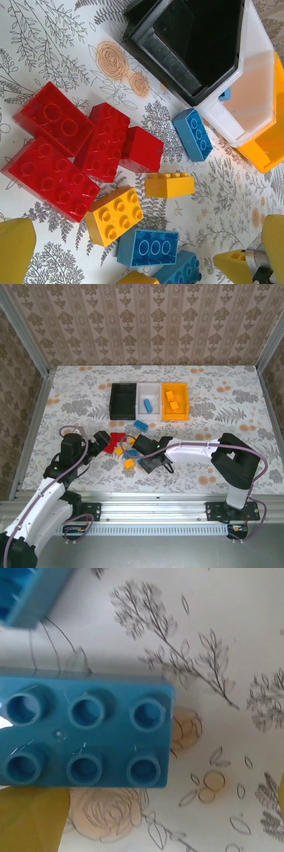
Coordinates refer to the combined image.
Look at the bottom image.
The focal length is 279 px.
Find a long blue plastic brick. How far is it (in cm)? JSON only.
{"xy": [55, 728], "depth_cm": 7.5}
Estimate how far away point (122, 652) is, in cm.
9.5
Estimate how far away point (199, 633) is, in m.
0.097
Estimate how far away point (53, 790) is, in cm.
8.2
